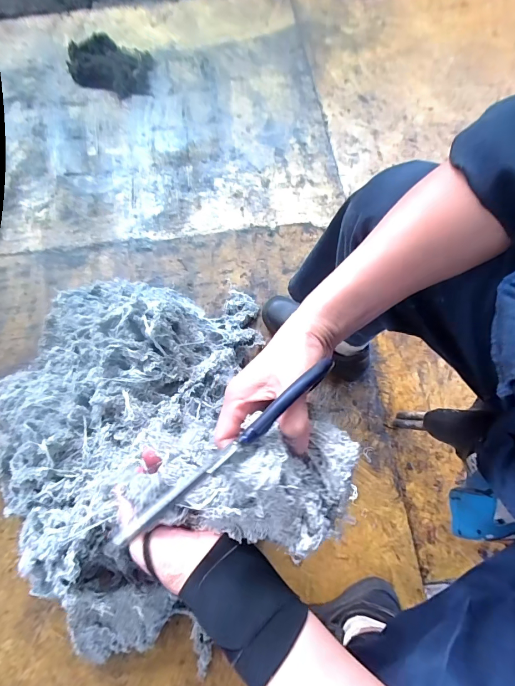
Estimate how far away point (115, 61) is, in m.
1.109
